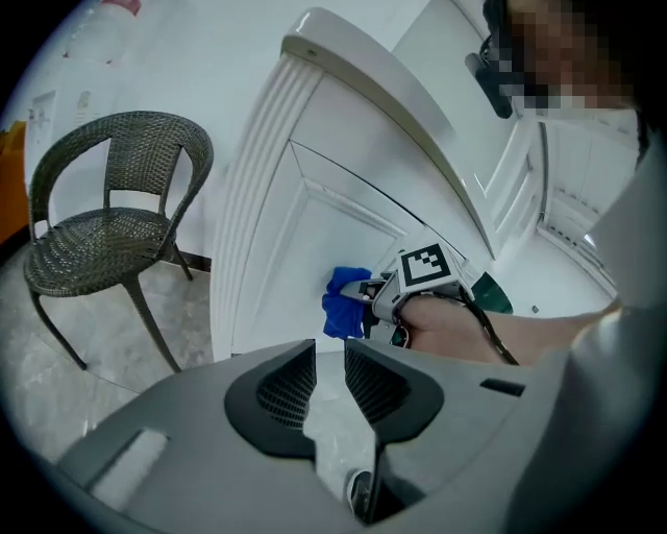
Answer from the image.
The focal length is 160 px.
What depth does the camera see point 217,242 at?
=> 18.9 centimetres.
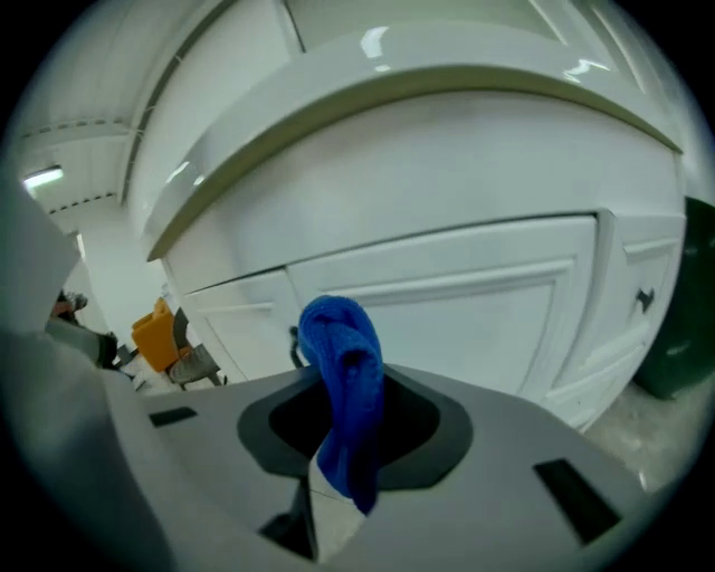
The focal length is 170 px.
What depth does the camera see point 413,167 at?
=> 9.7 centimetres.
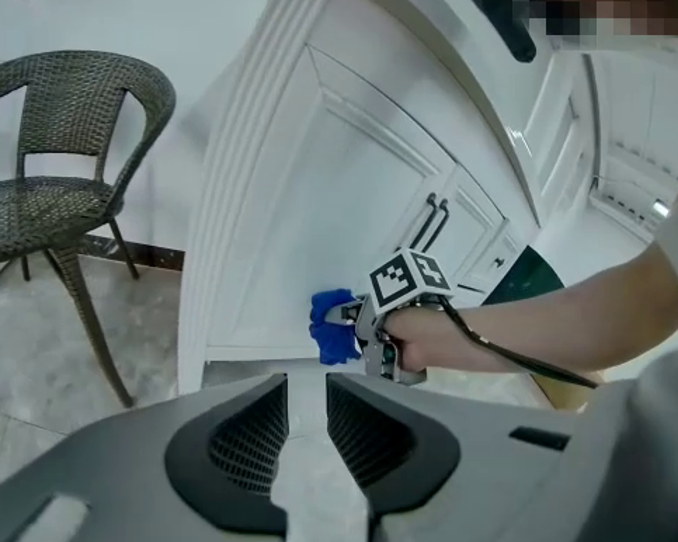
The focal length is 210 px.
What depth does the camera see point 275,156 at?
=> 20.3 centimetres.
